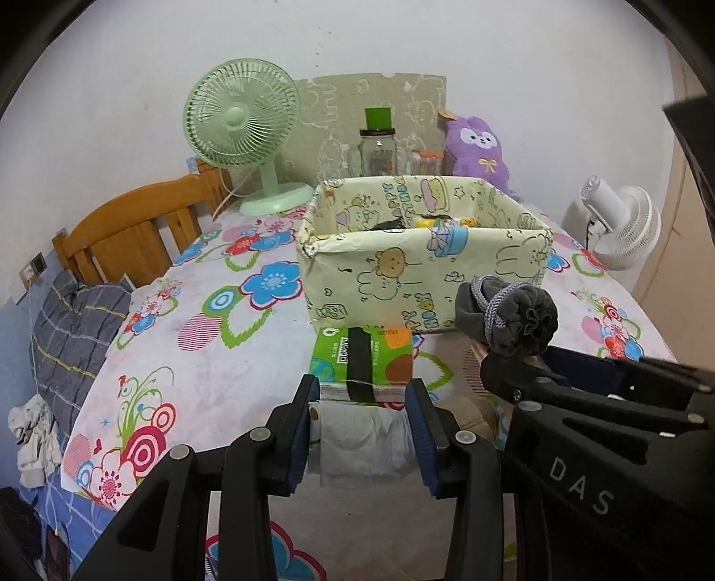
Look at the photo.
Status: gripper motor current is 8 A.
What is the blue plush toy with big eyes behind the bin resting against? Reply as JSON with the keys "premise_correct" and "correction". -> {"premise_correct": false, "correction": "The plush toy with big eyes behind the bin is purple, not blue."}
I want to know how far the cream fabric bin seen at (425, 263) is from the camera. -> 18.0 centimetres
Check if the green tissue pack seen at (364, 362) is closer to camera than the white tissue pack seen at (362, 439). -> No
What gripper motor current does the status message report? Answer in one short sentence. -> The gripper motor current is 8 A.
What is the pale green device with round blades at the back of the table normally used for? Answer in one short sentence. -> It is used to blow air and keep people cool.
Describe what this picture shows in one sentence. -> A black gripper reaches over a table with a floral cloth, where a cartoon-print bin, a few small items and two fans can be seen.
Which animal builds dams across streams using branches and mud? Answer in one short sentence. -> Beavers build dams from branches and mud.
